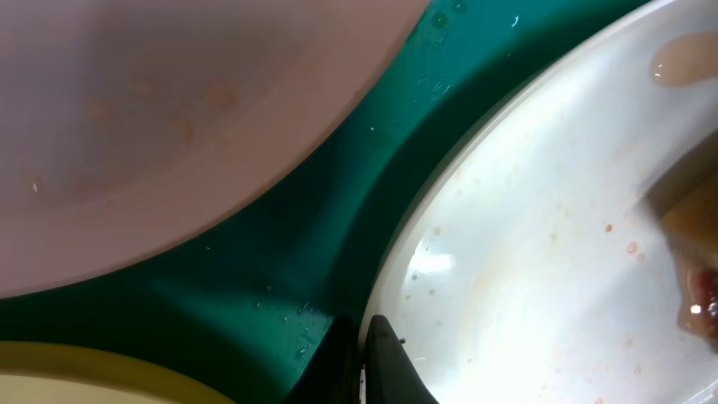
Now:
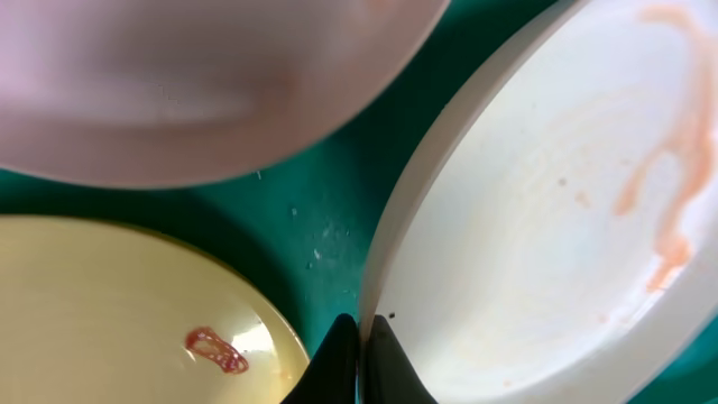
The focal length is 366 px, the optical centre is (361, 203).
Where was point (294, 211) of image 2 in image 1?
[265, 284]
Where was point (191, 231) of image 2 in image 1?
[117, 332]
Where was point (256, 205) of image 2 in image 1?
[207, 284]
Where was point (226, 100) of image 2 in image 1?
[127, 136]
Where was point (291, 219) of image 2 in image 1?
[262, 296]
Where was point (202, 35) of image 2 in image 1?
[66, 35]
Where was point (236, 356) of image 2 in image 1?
out of view
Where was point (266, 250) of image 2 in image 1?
[233, 343]
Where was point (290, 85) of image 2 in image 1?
[224, 100]
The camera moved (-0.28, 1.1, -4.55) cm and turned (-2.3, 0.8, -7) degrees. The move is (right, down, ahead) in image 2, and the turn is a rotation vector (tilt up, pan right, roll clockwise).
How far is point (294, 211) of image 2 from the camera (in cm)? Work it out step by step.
Match in image 1: (265, 284)
Lens distortion: small
Corrected for the turn = (265, 284) rotated by (2.3, -0.8, 7) degrees = (252, 257)
Shift in y = 257 - 211 = 46 px
Pixels from centre = 257 - 203 = 54 px
Depth = (focal length · move down - pixels from centre · move ahead) / shift = (366 · 1.1 - 54 · (-4.55)) / 46 = (402.6 - (-245.7)) / 46 = 648.3 / 46 = 14.1 cm
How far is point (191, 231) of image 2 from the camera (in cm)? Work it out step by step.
Match in image 1: (117, 332)
Lens distortion: small
Corrected for the turn = (117, 332) rotated by (2.3, -0.8, 7) degrees = (99, 286)
Shift in x = 99 - 191 = -92 px
Pixels from centre = 99 - 361 = -262 px
Depth = (focal length · move right - pixels from centre · move ahead) / shift = (366 · (-0.28) - (-262) · (-4.55)) / (-92) = (-102.48 - 1192.1) / (-92) = -1294.58 / (-92) = 14.1 cm
